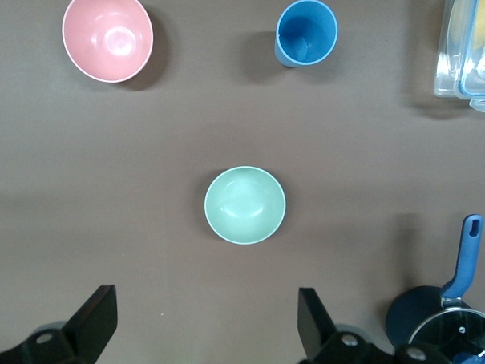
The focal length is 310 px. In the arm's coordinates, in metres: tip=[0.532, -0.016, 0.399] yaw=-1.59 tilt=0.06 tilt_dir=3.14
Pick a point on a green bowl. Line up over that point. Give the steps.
Green bowl: pixel (245, 200)
Spot straight below the gripper: (221, 178)
Error right in the picture ≈ 0.042 m
Error up in the picture ≈ -0.042 m
Picture right, in the arm's axes = (cos(yaw), sin(yaw)) = (cos(-1.59), sin(-1.59)) = (-0.019, -1.000)
Picture up, in the arm's axes = (-sin(yaw), cos(yaw)) = (1.000, -0.019)
Move = error right * picture right + error up * picture up = 0.042 * (-0.019, -1.000) + (-0.042) * (1.000, -0.019) = (-0.043, -0.041) m
Goal = tip + move = (0.532, -0.016) + (-0.043, -0.041) = (0.489, -0.057) m
Distance to move = sqrt((-0.043)^2 + (-0.041)^2) = 0.059 m
Lined up before moving (within 0.02 m)? 0.059 >= 0.02, so no
